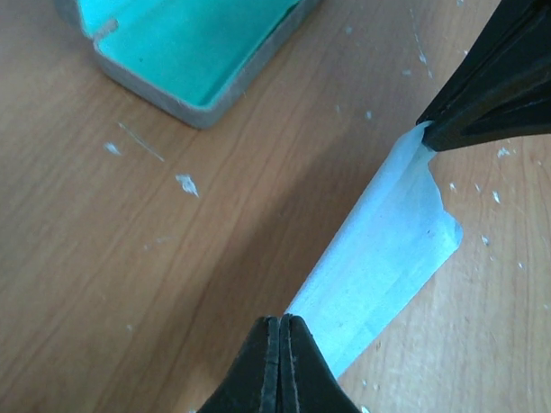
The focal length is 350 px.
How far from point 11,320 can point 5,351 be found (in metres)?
0.01

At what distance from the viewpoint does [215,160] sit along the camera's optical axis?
0.17 metres

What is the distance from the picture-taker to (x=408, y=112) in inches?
8.17

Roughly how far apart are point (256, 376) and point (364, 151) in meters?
0.15

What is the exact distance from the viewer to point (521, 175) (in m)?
0.20

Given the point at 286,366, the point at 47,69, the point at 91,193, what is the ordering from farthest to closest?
the point at 47,69 → the point at 91,193 → the point at 286,366

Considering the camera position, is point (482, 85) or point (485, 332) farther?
point (485, 332)

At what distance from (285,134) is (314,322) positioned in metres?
0.10

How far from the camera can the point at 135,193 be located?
0.15 meters

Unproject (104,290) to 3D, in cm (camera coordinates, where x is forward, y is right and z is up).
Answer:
(13.6, -6.7, -3.3)

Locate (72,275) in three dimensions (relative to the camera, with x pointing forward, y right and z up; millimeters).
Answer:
(136, -79, -27)

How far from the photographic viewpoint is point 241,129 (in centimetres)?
17.9

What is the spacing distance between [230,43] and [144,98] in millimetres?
61

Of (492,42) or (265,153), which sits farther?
(265,153)

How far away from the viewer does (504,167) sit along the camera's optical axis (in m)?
0.20

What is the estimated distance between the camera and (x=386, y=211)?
162 mm

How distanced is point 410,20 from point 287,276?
0.673ft

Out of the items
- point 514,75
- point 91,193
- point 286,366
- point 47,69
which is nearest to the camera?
point 286,366

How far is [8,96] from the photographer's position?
16.1cm

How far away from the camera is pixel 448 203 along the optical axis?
0.610 ft

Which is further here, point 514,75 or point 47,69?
point 47,69

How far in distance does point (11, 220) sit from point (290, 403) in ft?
0.45

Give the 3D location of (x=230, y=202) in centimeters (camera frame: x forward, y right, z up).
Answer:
(16.2, -2.0, 0.2)
